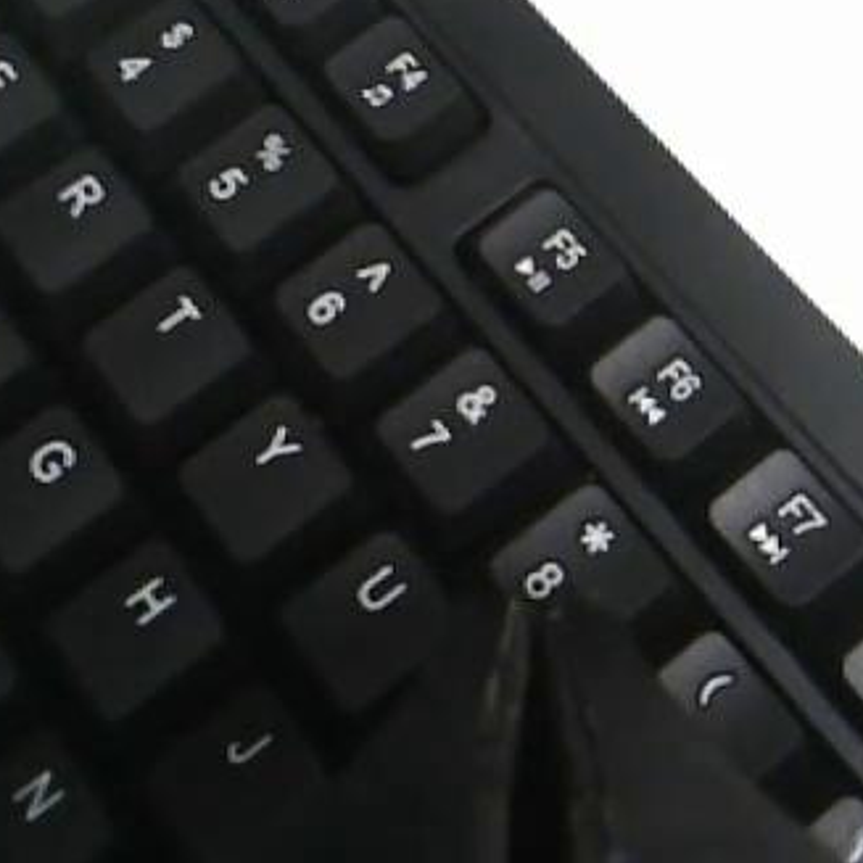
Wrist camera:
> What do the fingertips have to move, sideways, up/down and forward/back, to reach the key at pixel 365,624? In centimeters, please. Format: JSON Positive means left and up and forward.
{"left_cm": 1.6, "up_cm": 0.7, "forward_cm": 1.2}
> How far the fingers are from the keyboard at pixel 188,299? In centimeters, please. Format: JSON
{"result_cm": 6.1}
